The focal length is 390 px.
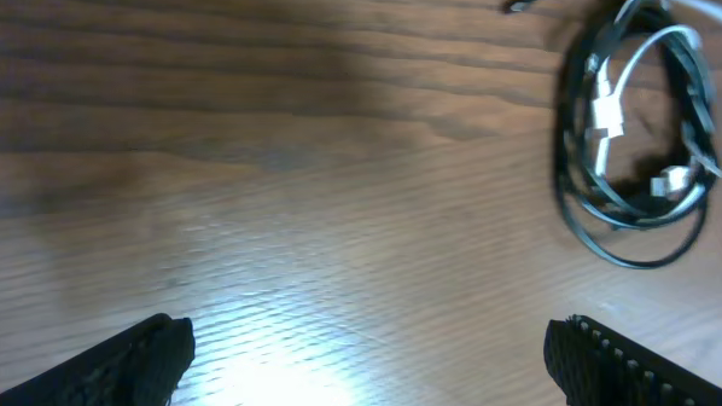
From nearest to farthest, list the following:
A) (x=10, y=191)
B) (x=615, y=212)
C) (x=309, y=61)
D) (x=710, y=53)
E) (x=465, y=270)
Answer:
(x=10, y=191), (x=309, y=61), (x=465, y=270), (x=615, y=212), (x=710, y=53)

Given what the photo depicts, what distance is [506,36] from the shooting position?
0.192m

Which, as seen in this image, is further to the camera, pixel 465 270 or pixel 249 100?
pixel 465 270

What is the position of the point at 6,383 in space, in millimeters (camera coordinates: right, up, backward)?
(-112, -57, -127)

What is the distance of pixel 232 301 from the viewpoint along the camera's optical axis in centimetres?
15.2

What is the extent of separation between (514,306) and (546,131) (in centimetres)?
9.6

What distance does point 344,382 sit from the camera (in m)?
0.174

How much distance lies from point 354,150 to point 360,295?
63 mm

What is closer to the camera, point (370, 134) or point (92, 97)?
point (92, 97)

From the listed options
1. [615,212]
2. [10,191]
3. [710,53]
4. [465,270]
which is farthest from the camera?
[710,53]

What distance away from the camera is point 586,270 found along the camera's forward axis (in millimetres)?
229

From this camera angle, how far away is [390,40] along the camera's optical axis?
168 mm

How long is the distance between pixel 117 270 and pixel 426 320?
0.428 ft

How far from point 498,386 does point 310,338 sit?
0.113 meters

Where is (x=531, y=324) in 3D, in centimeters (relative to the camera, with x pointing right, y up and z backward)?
(9.5, -6.8, -21.5)

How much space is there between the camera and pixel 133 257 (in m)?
0.138

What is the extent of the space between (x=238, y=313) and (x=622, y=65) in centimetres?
25.0

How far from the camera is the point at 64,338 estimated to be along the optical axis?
0.132m

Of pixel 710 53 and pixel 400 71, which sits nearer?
pixel 400 71

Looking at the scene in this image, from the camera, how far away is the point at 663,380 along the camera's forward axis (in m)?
0.063

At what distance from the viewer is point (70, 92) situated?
0.127m

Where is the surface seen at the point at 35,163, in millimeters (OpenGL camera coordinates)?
(-102, 12, -125)

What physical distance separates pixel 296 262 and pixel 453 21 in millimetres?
130
